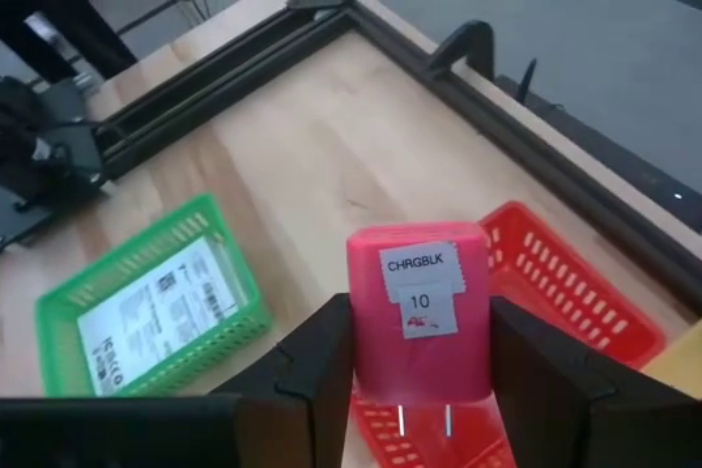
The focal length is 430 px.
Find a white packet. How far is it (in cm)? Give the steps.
Position in the image: (153, 303)
Edges: (87, 362), (228, 267)
Span in the image = √((228 − 87)² + (362 − 267)²) = 170 px
Physical span ≈ 11.9 cm
Distance from the camera = focal length × physical span / span in the image = 430 × 11.9 / 170 = 30.1 cm
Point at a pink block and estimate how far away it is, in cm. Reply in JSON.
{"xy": [420, 314], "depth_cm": 9.0}
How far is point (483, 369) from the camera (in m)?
0.09
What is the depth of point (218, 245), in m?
0.33
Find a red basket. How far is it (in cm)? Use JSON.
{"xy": [564, 300], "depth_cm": 26.3}
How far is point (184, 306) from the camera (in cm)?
30.4
